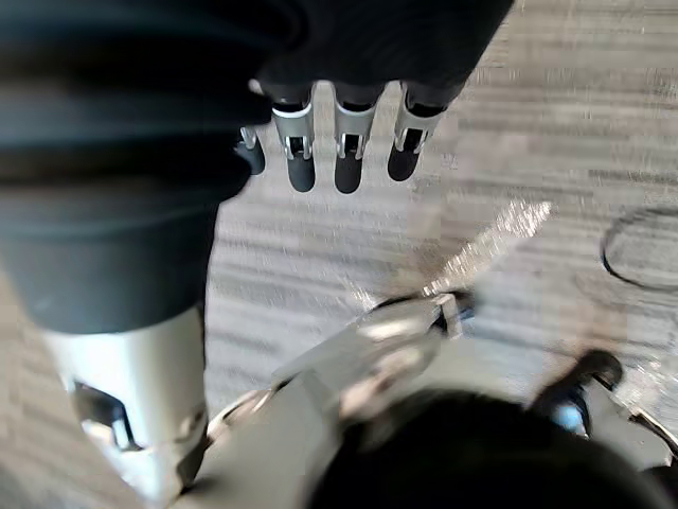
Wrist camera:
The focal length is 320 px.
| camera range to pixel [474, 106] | 56 centimeters. |
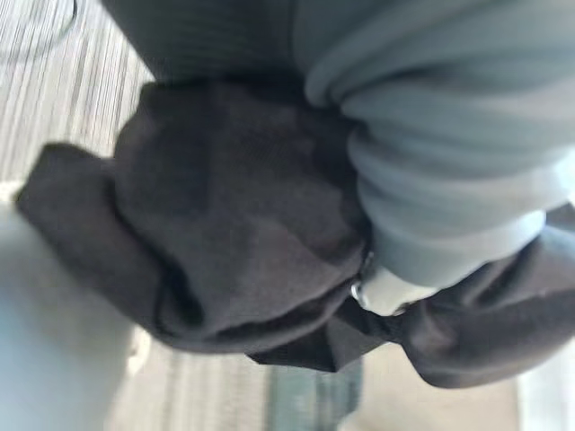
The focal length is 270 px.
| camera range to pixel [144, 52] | 8 centimeters. |
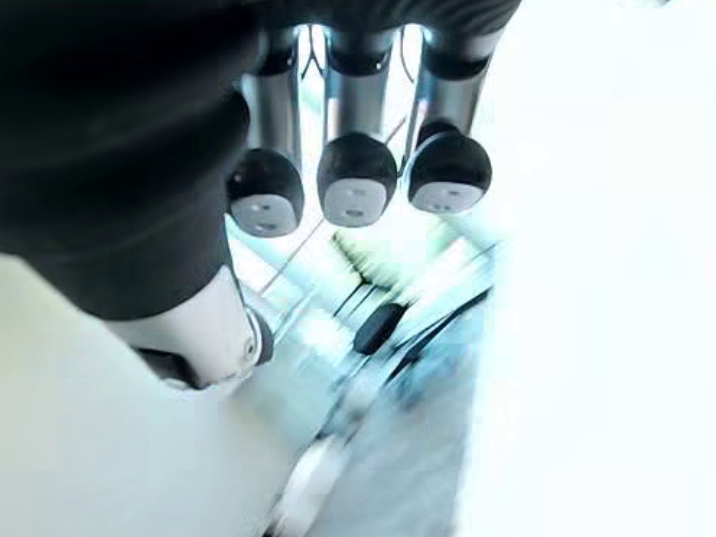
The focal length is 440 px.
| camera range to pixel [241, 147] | 7 centimeters. |
